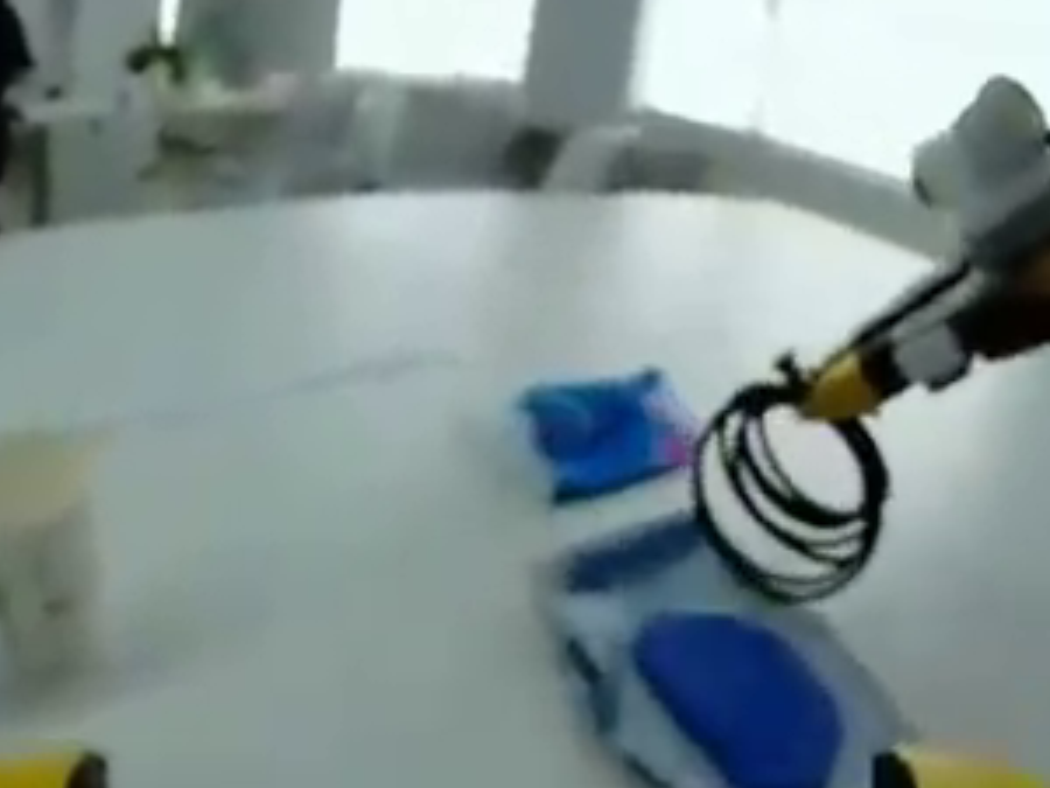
Input: If I drew a straight line from the small blue packet at (607, 432) to the paper cup at (22, 481), how long would it be?
Output: 341 millimeters
Input: Can you tell how far the paper cup is from the camera?
Output: 253 millimeters
Input: Give your best guess for how wide the small blue packet at (607, 432) is.
Output: 68 millimeters
